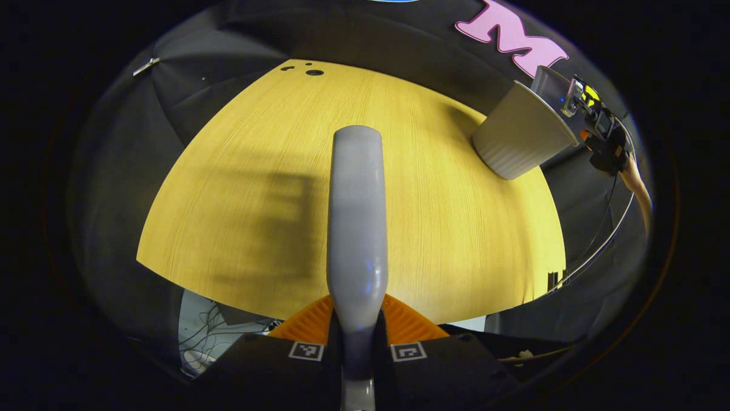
[request] What's the depth to the point at (482, 126)? Give it in mm.
[reply] That's 416 mm.
[request] Please compute the straight-line distance between the point at (249, 97) and the point at (305, 172). Give it in mm.
[reply] I'd say 297 mm.
[request] How far is the point at (249, 97) from where the picture was taken? Give it in mm.
[reply] It's about 334 mm away.
[request] Could you estimate how far the point at (502, 285) is from the camera? Give it in mm.
[reply] Roughly 290 mm from the viewpoint.
[request] Compute the norm of the vector from the point at (361, 285) to the point at (502, 285). Give it in mm.
[reply] My estimate is 369 mm.
[request] Tell me which of the point at (361, 285) and the point at (305, 172) is more distant from the lens.
[reply] The point at (305, 172), I'd say.
[request] Estimate depth: the point at (212, 182). Give it in mm.
[reply] I'd estimate 236 mm.
